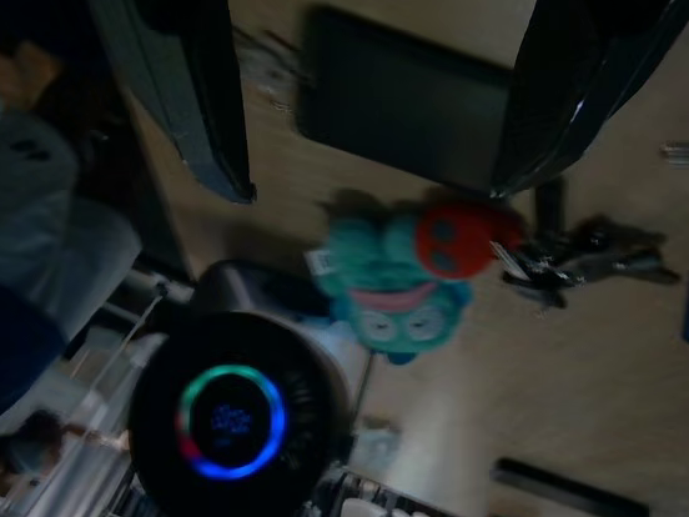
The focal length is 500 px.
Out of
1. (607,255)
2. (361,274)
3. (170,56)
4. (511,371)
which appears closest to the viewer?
(170,56)

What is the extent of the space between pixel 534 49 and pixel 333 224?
203mm

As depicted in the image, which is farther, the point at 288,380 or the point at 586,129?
the point at 288,380

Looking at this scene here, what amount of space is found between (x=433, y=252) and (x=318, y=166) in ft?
0.234

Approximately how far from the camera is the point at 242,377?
321mm

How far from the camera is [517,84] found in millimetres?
99

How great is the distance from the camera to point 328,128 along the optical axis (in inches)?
8.81

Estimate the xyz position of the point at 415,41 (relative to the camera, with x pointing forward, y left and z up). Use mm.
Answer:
(177, -25, 76)

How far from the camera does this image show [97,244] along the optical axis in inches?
36.42

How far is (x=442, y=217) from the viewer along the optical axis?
24.2cm

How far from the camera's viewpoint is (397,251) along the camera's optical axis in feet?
0.859

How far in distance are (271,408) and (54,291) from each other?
0.691 meters

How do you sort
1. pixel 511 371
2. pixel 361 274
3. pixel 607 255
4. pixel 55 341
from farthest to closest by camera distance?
pixel 55 341 > pixel 511 371 > pixel 361 274 > pixel 607 255

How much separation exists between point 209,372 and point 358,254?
133 mm

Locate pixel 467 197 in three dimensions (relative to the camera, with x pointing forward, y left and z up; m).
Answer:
(0.235, -0.057, 0.028)

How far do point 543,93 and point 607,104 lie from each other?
0.043 feet

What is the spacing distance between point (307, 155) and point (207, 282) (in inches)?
7.03

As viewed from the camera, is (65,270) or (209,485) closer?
(209,485)

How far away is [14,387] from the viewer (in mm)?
814

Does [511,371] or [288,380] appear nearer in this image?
[288,380]

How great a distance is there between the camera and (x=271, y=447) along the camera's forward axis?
1.020 feet

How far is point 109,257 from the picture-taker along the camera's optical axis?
946mm

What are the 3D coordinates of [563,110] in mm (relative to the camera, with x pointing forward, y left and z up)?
(78, -34, 23)
